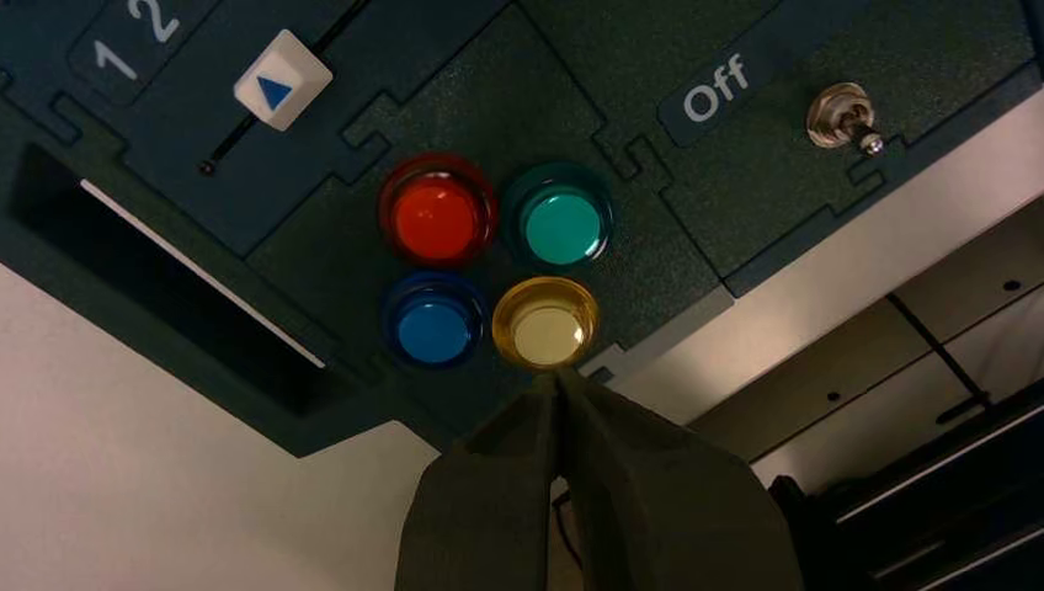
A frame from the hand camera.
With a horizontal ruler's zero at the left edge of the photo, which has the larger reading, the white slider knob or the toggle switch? the toggle switch
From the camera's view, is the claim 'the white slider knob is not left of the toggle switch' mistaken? yes
